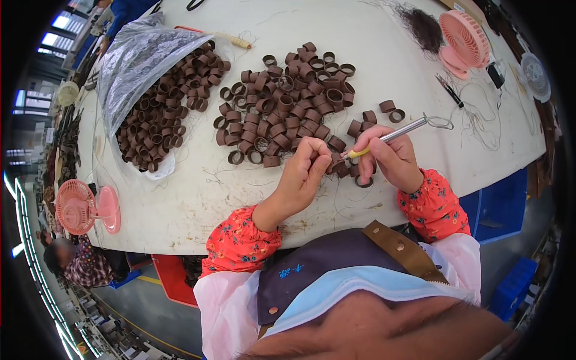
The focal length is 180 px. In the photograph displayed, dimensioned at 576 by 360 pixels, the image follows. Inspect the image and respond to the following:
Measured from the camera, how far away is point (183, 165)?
39.7 centimetres

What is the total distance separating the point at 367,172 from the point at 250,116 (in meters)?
0.240

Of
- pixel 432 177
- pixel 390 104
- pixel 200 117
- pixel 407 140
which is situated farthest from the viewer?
pixel 200 117

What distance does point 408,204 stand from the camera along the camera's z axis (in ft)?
0.863

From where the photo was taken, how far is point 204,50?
340 millimetres

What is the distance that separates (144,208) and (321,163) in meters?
0.519

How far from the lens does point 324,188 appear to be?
1.120 ft

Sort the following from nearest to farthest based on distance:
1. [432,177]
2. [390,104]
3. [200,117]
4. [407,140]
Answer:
[407,140] < [432,177] < [390,104] < [200,117]

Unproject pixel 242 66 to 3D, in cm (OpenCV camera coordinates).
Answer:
(-9.7, -27.1, 35.9)

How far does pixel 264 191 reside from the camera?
0.364 metres

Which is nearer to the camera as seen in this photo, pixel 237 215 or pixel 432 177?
pixel 432 177

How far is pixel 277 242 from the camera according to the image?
0.307 meters

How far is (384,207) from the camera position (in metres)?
0.320

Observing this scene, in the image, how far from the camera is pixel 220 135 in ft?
1.156

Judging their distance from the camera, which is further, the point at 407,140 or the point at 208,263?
the point at 208,263

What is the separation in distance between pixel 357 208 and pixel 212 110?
1.235 feet

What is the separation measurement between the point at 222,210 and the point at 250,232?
0.128 m

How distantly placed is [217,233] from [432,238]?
0.426 meters

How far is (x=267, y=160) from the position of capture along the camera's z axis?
336 millimetres

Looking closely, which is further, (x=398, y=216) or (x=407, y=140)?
(x=398, y=216)

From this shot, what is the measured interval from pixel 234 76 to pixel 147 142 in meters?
0.271

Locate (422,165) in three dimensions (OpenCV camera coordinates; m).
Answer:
(0.289, -0.036, 0.303)

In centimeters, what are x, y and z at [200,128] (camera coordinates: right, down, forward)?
(-19.5, -12.5, 38.6)
